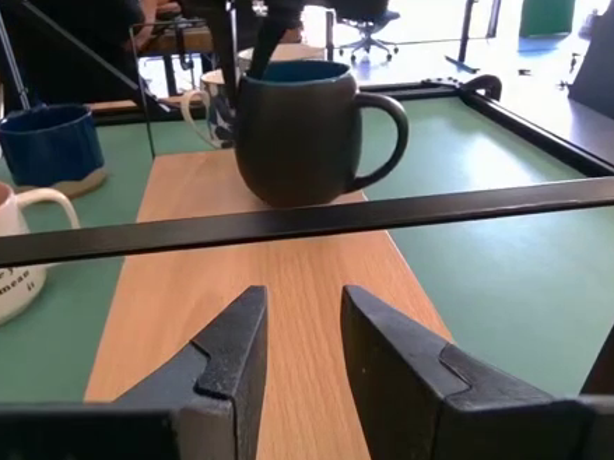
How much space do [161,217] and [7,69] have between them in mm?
621

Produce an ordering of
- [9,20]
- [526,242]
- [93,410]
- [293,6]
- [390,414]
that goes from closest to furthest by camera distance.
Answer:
[93,410], [390,414], [293,6], [526,242], [9,20]

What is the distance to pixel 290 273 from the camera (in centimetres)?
29.8

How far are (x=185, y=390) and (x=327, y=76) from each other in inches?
14.39

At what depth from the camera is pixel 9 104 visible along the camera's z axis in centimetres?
78.0

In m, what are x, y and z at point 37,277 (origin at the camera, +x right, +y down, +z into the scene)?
(-0.214, 0.038, 0.343)

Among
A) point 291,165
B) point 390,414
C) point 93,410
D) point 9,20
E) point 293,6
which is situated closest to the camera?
point 93,410

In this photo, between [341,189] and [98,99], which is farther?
[98,99]

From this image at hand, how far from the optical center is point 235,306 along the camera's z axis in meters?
0.092

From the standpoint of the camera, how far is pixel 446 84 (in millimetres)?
925

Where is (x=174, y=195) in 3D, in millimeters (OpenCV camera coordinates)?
(-121, -32, 406)

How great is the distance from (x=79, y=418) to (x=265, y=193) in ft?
1.137

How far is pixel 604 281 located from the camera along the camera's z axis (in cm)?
35.7

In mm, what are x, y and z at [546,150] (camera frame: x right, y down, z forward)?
(321, -107, 637)

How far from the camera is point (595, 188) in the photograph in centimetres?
13.0

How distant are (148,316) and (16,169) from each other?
41.5 cm

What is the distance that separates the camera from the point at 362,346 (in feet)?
0.299

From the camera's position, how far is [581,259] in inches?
15.06

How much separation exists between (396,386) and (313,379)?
157 mm

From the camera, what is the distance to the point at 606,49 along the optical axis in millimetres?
3752

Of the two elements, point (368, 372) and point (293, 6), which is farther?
point (293, 6)

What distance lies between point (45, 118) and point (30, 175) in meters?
0.096
